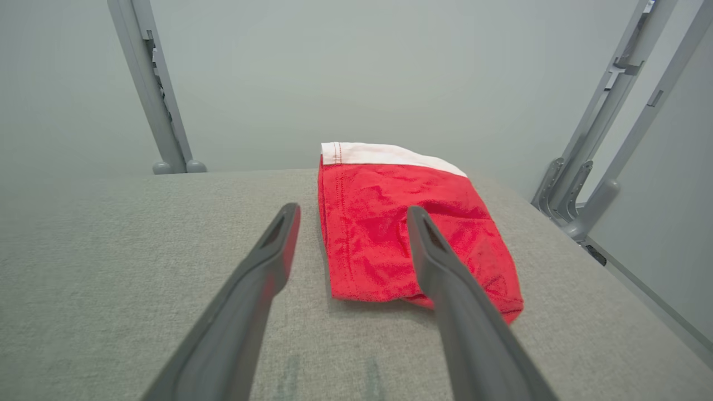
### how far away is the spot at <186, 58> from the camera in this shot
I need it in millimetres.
~486 mm

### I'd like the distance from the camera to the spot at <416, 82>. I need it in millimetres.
~576 mm

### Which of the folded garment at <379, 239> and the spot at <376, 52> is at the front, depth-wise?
The folded garment at <379, 239>

